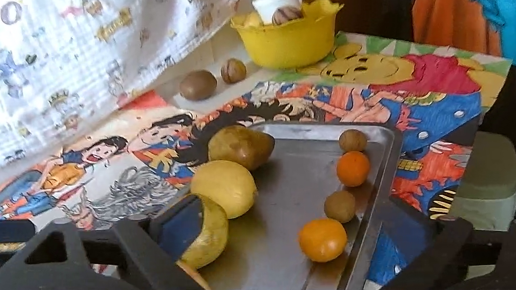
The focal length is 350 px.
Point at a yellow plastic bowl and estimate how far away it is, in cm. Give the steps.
Position in the image: (301, 42)
Edges: (245, 46), (335, 28)
Size in the image = √((335 − 245)² + (46 − 28)²) = 92 px
Real size ≈ 16.6 cm
Depth = focal length × real size ÷ size in the image = 350 × 16.6 ÷ 92 = 63.2 cm
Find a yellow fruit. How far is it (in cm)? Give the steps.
Position in the image: (224, 181)
Edges: (198, 166), (253, 204)
Size in the image = √((253 − 198)² + (204 − 166)²) = 67 px
Real size ≈ 6.0 cm
Depth = focal length × real size ÷ size in the image = 350 × 6.0 ÷ 67 = 31.3 cm
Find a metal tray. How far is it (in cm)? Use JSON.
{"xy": [262, 258], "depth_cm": 26.0}
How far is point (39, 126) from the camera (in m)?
0.408
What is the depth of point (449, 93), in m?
0.461
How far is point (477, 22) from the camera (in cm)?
72.4
